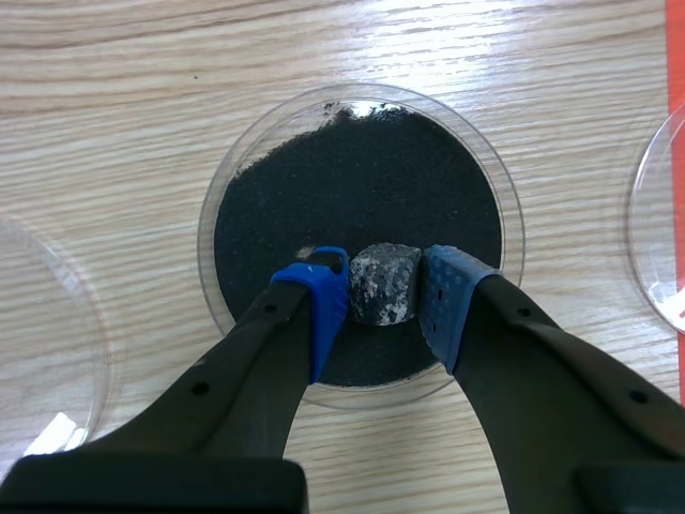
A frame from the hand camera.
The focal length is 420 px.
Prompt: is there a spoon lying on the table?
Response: no, there isn't

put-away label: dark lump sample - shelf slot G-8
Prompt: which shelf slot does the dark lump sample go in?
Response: slot G-8

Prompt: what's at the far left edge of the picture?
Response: it's a clear round dish, partly cut off by the edge.

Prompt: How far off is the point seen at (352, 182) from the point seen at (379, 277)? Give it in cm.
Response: 3.1 cm.

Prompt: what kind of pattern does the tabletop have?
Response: light wood grain

